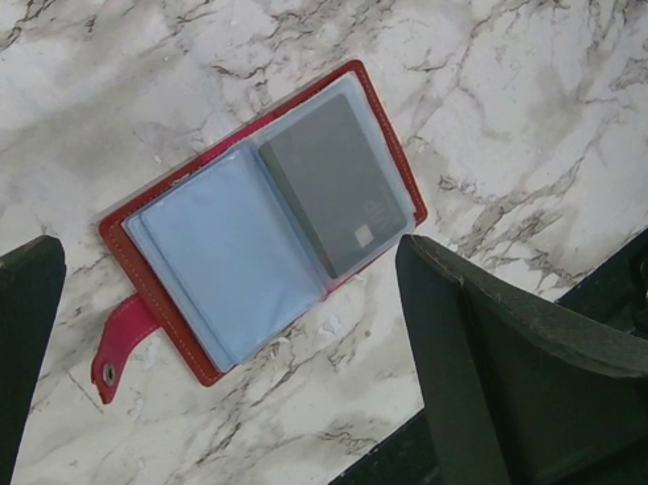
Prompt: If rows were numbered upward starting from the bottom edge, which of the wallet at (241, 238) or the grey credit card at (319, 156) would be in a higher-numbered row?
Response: The grey credit card.

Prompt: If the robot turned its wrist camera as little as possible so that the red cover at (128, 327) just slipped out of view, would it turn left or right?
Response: Right.

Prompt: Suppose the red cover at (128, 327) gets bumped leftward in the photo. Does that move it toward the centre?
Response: No.

